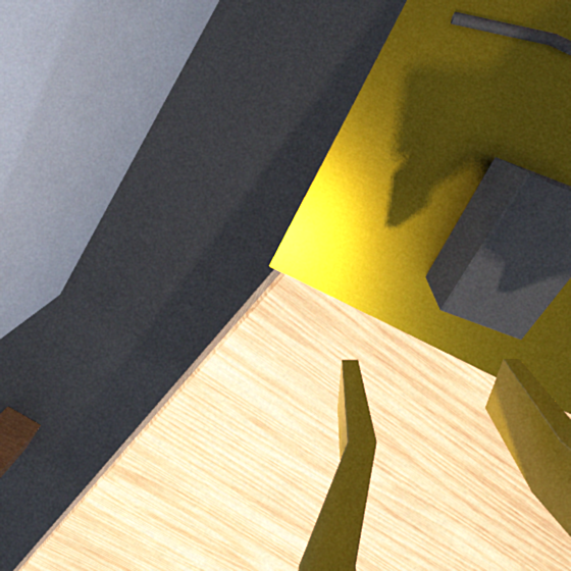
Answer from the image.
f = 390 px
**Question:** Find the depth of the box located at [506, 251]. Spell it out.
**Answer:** Fifteen centimetres.

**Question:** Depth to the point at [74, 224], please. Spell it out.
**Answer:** Eighty-nine centimetres.

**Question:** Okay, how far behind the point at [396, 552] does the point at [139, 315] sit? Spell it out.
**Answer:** Eighty-five centimetres.

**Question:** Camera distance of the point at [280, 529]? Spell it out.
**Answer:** Thirty-one centimetres.

